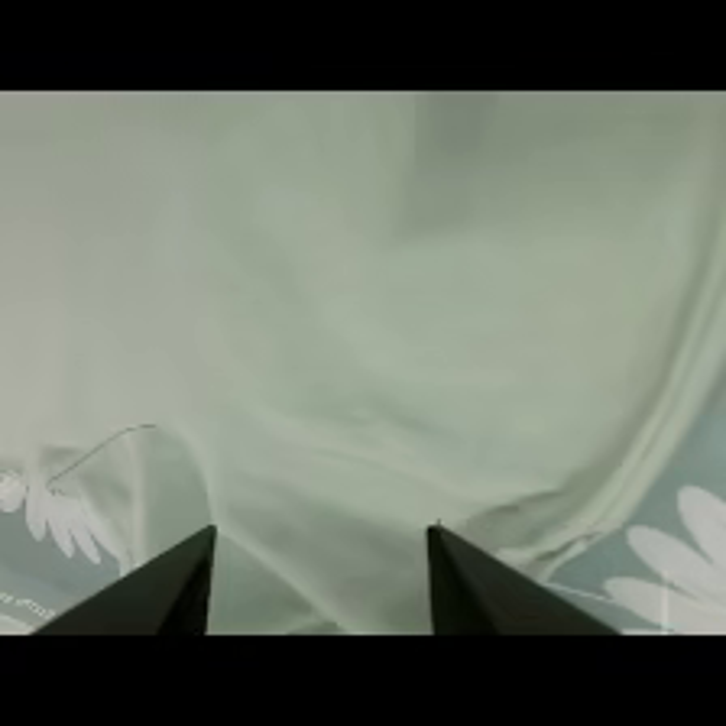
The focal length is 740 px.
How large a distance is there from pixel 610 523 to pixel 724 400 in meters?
0.056

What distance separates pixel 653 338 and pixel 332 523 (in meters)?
0.149

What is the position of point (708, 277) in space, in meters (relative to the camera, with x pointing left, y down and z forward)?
(-0.098, -0.032, 0.186)

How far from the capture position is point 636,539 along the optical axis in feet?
0.773

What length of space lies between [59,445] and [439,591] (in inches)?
9.60

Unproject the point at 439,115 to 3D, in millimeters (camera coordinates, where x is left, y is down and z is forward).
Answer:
(-33, -78, 200)

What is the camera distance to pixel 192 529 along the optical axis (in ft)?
1.152

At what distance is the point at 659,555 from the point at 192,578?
15.2cm

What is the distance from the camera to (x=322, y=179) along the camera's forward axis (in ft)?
0.740

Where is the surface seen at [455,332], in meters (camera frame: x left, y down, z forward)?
(-0.043, -0.022, 0.229)

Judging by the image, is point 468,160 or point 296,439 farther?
point 296,439

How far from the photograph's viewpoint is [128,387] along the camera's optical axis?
0.319 metres

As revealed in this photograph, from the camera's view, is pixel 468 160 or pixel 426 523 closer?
pixel 468 160

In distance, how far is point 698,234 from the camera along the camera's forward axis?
0.599ft

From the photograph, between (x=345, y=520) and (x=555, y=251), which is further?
(x=345, y=520)

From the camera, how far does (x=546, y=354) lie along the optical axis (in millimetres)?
218

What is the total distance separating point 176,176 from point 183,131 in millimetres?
16

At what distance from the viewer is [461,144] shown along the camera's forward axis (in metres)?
0.201

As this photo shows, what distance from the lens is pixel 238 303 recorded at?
0.266 m

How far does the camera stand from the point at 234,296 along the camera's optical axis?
265 mm

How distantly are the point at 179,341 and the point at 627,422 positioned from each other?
164 millimetres
